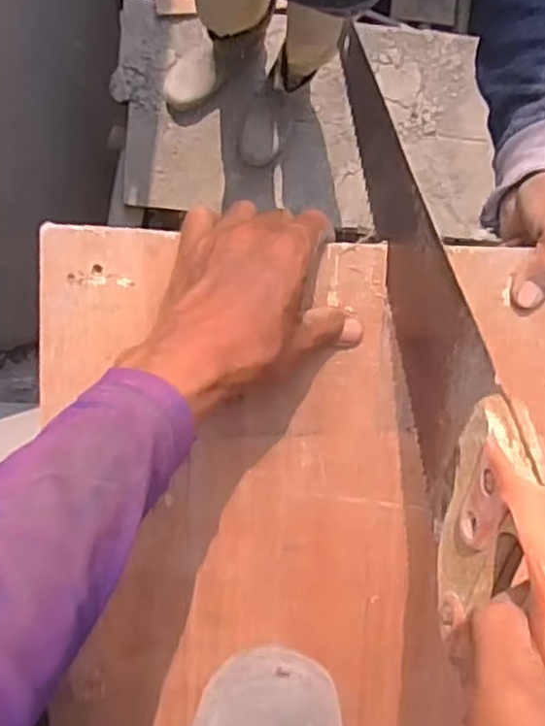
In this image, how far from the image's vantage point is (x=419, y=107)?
1.67m

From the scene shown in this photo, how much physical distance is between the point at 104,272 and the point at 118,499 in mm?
175

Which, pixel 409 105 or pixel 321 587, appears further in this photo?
pixel 409 105

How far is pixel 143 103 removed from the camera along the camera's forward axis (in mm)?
1606

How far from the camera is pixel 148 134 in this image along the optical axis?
5.295 ft

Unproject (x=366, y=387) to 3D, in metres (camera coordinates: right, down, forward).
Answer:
(0.061, 0.017, 0.481)

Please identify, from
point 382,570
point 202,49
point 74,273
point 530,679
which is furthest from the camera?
point 202,49

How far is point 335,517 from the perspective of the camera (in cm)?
48.7

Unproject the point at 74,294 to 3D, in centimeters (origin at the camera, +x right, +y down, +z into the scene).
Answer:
(-12.1, -4.1, 44.6)

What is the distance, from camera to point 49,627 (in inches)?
11.32

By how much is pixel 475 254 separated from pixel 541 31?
8.50 inches

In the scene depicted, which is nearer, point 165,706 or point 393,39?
point 165,706

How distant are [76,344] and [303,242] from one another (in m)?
0.15

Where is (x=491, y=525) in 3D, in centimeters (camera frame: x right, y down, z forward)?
(9.9, 7.4, 33.2)

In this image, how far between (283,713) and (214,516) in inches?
5.07

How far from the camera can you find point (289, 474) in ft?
1.58

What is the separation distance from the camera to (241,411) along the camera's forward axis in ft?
1.54

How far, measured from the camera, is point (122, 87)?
159.7cm

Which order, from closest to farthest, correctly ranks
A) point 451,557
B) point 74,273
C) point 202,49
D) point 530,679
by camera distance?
point 530,679 < point 451,557 < point 74,273 < point 202,49

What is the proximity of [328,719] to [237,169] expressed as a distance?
1.36 metres

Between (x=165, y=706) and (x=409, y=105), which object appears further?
(x=409, y=105)

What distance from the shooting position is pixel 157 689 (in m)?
0.49
